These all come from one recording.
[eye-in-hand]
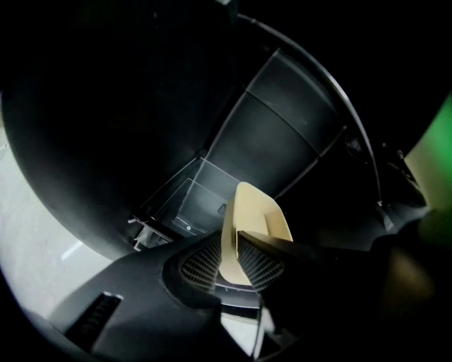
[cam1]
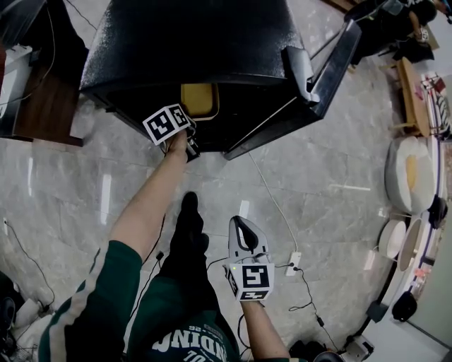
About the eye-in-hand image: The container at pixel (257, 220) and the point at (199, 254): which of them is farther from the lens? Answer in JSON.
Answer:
{"result": "container at pixel (257, 220)"}
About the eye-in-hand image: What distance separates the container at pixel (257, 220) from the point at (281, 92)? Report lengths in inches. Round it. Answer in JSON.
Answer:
{"result_in": 12}
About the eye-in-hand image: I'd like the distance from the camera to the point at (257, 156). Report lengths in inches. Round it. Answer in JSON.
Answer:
{"result_in": 12}
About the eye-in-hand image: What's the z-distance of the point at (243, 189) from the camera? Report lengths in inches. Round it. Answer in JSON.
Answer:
{"result_in": 7}
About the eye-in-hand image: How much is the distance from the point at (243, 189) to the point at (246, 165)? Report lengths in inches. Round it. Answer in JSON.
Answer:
{"result_in": 6}
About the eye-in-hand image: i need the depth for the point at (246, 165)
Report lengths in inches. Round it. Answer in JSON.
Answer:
{"result_in": 12}
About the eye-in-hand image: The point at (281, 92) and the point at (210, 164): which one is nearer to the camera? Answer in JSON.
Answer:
{"result": "point at (281, 92)"}
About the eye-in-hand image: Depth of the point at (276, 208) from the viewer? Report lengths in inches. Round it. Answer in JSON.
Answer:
{"result_in": 8}
